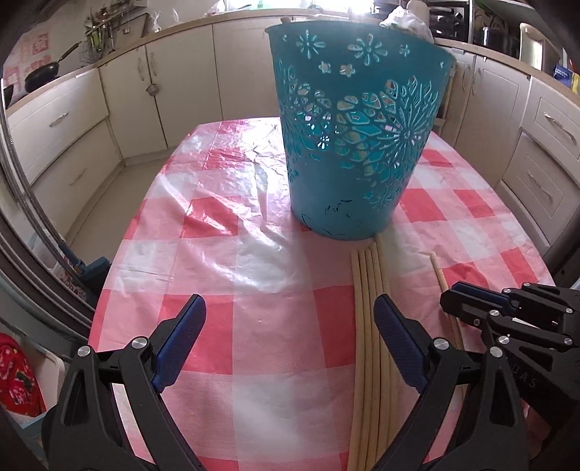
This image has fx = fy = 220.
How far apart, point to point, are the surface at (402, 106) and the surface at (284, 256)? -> roughly 13.1 cm
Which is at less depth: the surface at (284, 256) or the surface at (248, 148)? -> the surface at (284, 256)
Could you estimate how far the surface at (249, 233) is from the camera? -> roughly 18.6 cm
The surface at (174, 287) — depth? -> roughly 14.8 cm
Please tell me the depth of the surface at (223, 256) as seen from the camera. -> roughly 17.0 cm
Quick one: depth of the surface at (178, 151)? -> roughly 29.3 cm
